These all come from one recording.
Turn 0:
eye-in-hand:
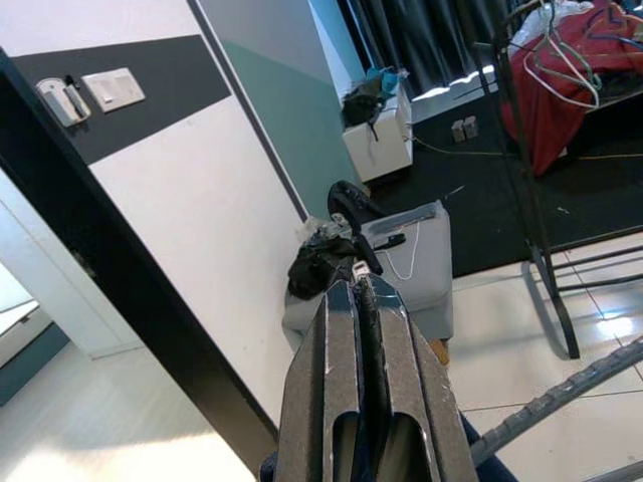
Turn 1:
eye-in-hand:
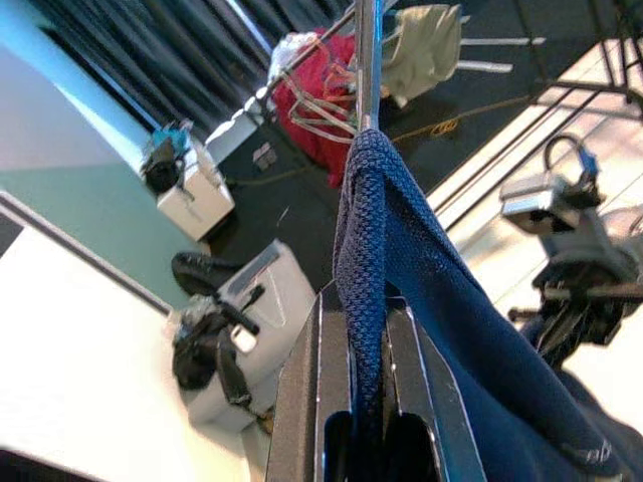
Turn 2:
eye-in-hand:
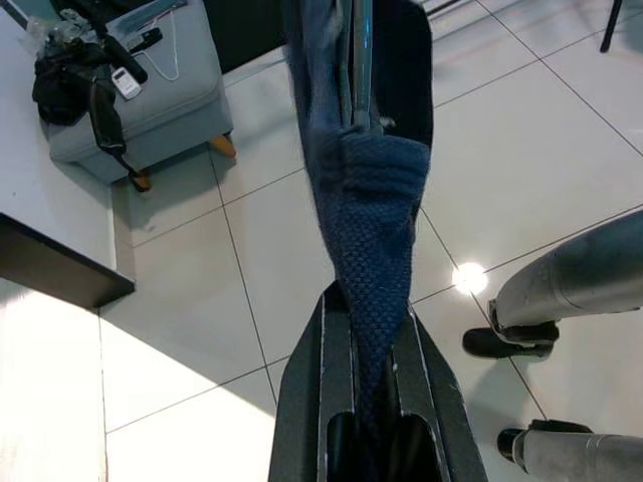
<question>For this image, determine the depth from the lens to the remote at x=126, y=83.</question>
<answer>about 1093 mm</answer>
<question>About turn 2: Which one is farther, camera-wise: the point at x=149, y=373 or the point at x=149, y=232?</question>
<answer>the point at x=149, y=232</answer>
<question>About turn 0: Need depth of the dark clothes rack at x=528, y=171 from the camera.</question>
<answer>about 1033 mm</answer>
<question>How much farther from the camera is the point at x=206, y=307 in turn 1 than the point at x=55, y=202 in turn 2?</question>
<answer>272 mm</answer>
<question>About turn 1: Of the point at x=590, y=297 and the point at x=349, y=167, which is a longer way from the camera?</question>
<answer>the point at x=590, y=297</answer>
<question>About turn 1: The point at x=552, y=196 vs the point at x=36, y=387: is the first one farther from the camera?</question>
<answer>nope</answer>
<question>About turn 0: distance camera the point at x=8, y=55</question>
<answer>about 735 mm</answer>
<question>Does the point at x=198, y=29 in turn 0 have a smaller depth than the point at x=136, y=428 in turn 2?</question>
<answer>nope</answer>
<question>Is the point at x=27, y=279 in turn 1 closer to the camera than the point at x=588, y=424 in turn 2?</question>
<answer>nope</answer>
